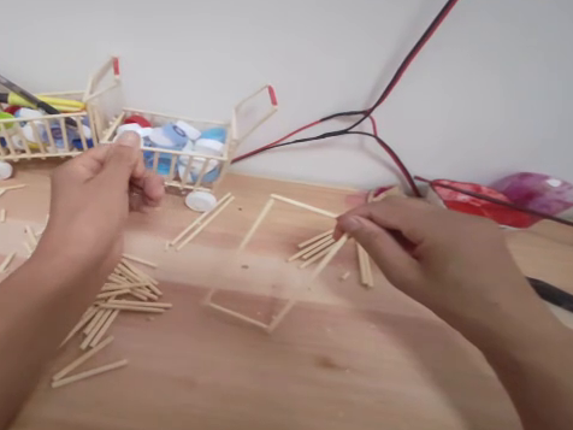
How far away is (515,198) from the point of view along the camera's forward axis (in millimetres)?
542

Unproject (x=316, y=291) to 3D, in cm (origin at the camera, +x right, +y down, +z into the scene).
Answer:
(2.2, 9.0, 38.2)

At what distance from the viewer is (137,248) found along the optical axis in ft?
1.12

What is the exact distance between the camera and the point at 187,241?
0.37m

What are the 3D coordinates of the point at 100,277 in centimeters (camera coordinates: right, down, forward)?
(-10.8, 5.1, 21.3)

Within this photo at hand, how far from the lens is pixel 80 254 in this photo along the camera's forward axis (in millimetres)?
190

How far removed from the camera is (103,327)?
273 millimetres

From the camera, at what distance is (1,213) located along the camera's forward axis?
1.022 feet

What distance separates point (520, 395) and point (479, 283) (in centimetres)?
8.2

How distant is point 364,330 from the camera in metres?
0.37

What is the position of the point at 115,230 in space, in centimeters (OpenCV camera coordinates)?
(-9.7, 1.4, 21.0)

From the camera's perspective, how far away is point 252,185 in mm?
508

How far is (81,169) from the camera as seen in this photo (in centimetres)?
22.3
